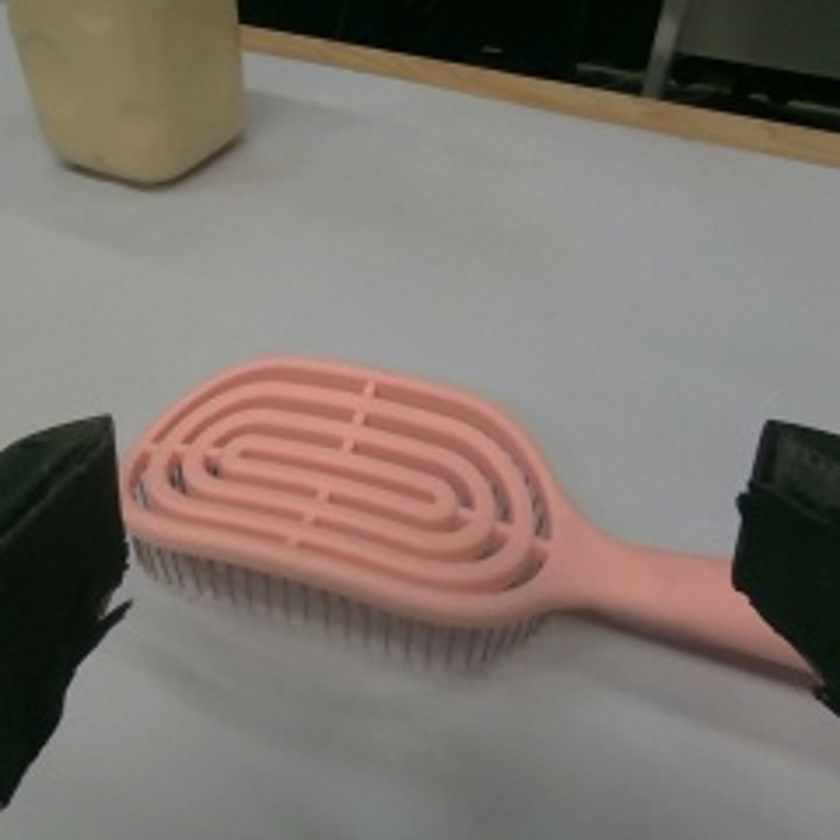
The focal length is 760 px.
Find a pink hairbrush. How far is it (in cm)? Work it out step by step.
Position in the image: (344, 498)
Opposite edges: (441, 659), (510, 424)
Size in pixels = √((510 − 441)² + (659 − 424)²) = 245 px
Actual size ≈ 6.4 cm
Depth = focal length × actual size ÷ size in pixels = 760 × 6.4 ÷ 245 = 19.9 cm
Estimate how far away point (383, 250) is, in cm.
32.6
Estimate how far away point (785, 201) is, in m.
0.35
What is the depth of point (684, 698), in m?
0.18
